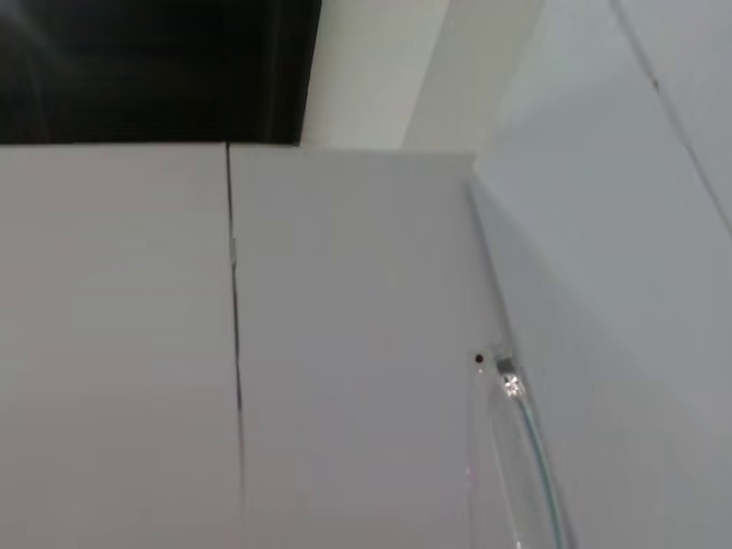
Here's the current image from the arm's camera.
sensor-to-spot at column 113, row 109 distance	270.0 cm.
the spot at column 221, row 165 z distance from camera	92.0 cm.
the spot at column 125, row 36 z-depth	246.8 cm.
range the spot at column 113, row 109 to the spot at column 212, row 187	203.6 cm.
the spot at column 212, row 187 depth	90.2 cm.
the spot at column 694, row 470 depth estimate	57.0 cm.
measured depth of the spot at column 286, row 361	81.6 cm.
